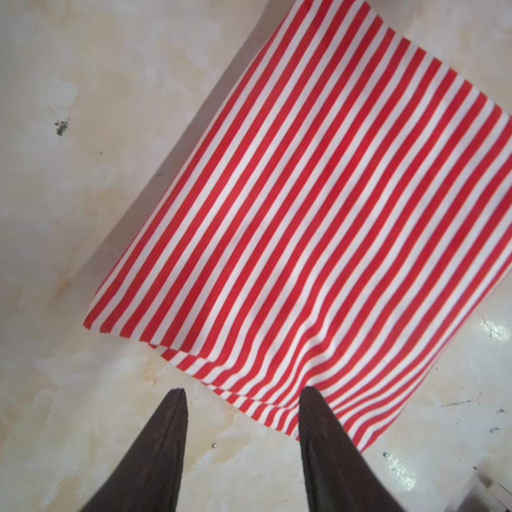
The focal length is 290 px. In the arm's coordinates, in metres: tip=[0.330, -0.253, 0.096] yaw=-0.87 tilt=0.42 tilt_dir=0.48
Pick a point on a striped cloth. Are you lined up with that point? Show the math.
Striped cloth: at (362, 194)
Going straight down, the gripper lands at: (223, 335)
Offset right in the picture ≈ 0.080 m
Offset up in the picture ≈ 0.074 m
Picture right, in the arm's axes = (cos(yaw), sin(yaw)) = (cos(-0.87), sin(-0.87)) = (0.645, -0.764)
Picture up, in the arm's axes = (-sin(yaw), cos(yaw)) = (0.764, 0.645)
Move = offset right × picture right + offset up × picture up = 0.080 × (0.645, -0.764) + 0.074 × (0.764, 0.645) = (0.108, -0.013) m
Target = tip + move = (0.330, -0.253) + (0.108, -0.013) = (0.438, -0.266) m
Distance to move = √(0.108² + (-0.013)²) = 0.109 m
Lined up (within 0.02 m)? 0.109 ≥ 0.02, so no
